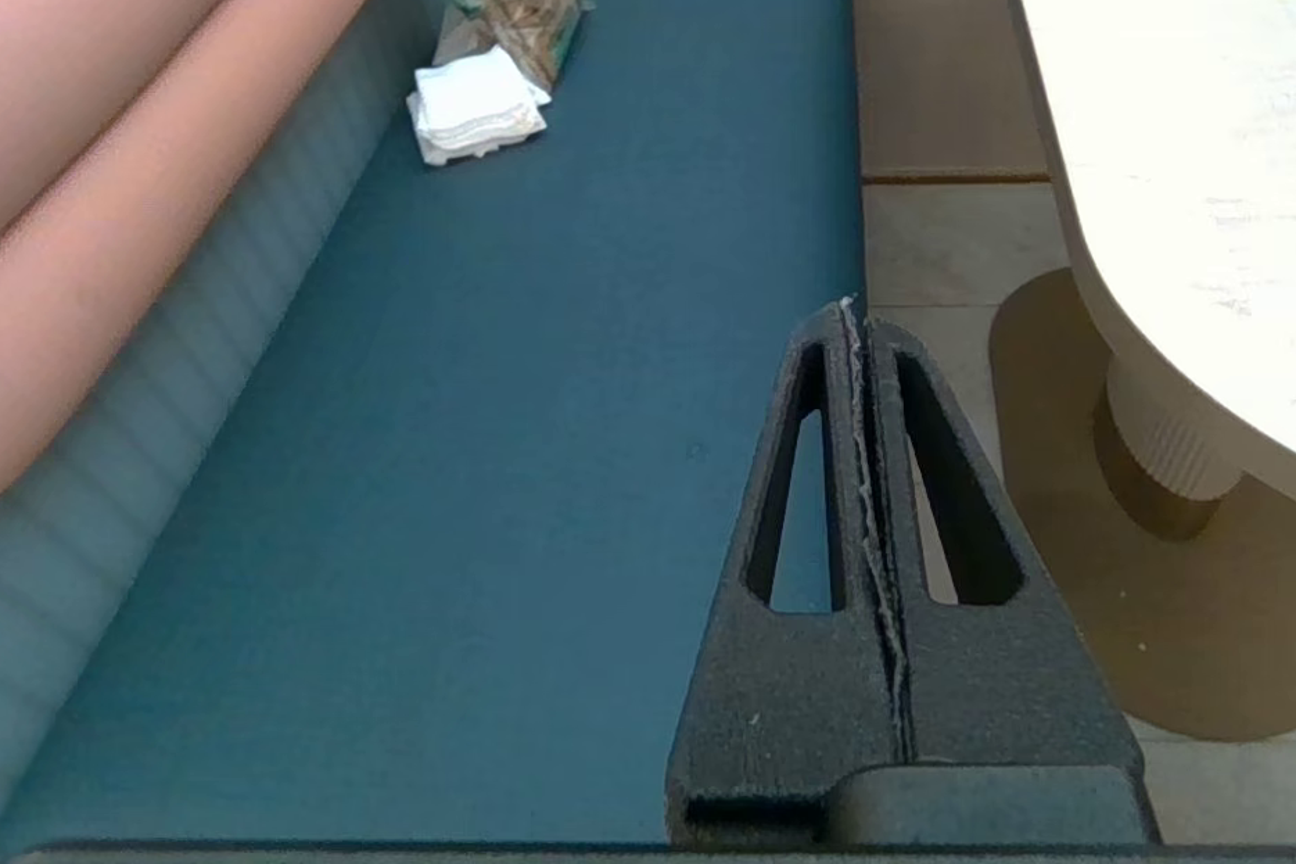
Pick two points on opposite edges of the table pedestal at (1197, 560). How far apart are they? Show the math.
Actual span ≈ 72.9 cm
Edge pixels: (1047, 274), (1287, 731)
Span in pixels = √((1287 − 1047)² + (731 − 274)²) = 516 px
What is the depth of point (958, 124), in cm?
162.6
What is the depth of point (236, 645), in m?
0.633
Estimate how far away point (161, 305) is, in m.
0.741
